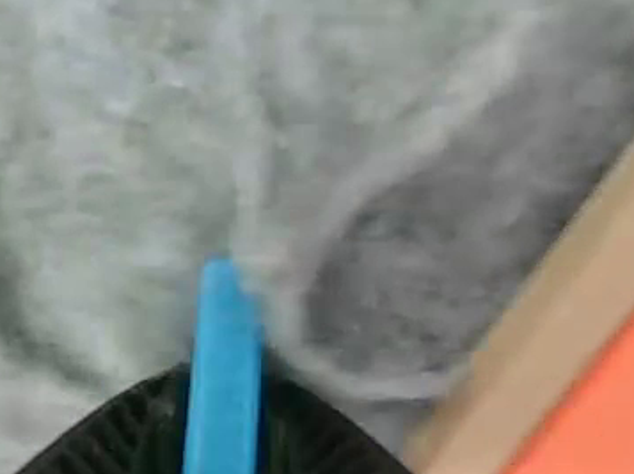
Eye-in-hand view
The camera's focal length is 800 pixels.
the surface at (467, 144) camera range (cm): 10.6
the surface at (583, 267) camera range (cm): 10.6
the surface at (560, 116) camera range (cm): 10.5
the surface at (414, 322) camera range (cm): 11.7
